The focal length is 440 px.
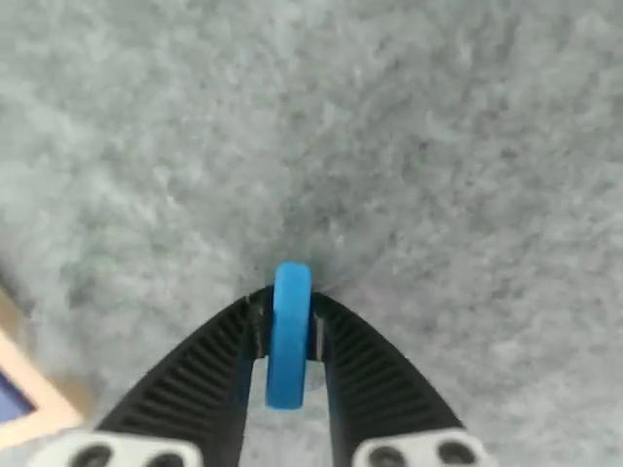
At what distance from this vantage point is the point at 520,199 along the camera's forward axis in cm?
10.6

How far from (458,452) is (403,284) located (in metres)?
0.049

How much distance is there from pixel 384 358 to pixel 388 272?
26mm

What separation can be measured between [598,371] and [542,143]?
72mm

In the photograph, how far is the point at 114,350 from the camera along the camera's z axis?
13.4 cm

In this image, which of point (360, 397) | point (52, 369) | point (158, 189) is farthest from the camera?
point (52, 369)

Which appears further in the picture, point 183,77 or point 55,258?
point 55,258

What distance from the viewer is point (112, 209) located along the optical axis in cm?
11.4

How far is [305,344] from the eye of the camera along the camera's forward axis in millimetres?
111

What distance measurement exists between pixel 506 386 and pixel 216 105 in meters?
0.113

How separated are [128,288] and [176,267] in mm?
16

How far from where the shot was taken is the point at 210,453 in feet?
0.249

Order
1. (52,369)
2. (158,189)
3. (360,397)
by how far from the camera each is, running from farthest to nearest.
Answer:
(52,369), (158,189), (360,397)

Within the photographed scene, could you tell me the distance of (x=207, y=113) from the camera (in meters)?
0.102

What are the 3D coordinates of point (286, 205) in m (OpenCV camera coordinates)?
(-0.005, -0.006, 0.111)

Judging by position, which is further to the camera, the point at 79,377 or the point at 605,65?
the point at 79,377

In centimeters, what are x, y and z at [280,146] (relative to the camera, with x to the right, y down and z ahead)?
(-0.6, -1.9, 10.4)

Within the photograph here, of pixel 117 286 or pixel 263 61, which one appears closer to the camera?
pixel 263 61

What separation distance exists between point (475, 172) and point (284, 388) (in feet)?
0.229

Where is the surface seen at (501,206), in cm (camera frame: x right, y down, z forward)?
(4.7, -0.5, 10.7)

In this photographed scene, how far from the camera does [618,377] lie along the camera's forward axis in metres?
0.127

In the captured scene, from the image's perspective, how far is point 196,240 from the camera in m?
0.116

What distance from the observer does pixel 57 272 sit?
124mm
